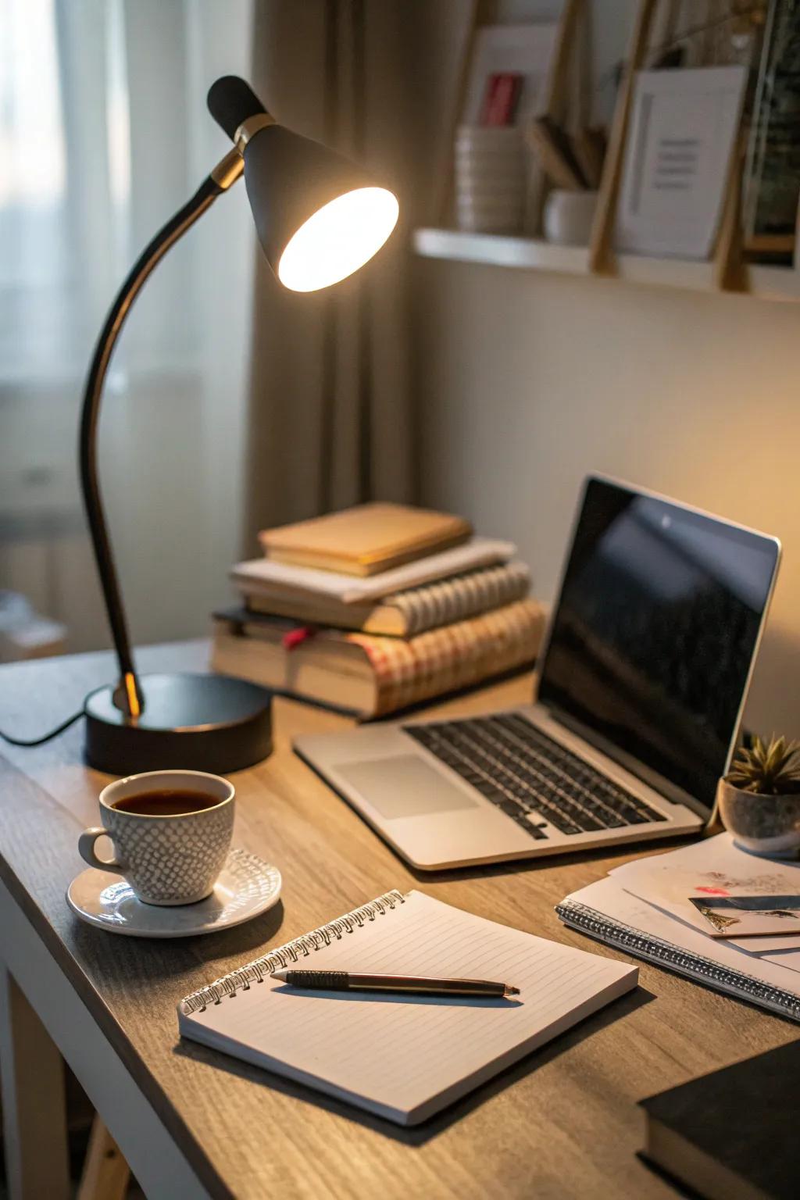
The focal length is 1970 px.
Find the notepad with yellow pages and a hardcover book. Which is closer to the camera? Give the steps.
Notepad with yellow pages: at (402, 1029), depth ~ 107.8 cm
Hardcover book: at (374, 658), depth ~ 146.4 cm
Compare the depths: 107.8 < 146.4
Closer to the camera: notepad with yellow pages
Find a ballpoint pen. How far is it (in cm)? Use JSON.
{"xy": [394, 983], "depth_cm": 110.7}
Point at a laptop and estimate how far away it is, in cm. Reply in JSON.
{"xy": [585, 703], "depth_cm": 145.1}
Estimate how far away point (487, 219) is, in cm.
160.1
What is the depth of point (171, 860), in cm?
117.0
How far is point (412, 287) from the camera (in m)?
1.888
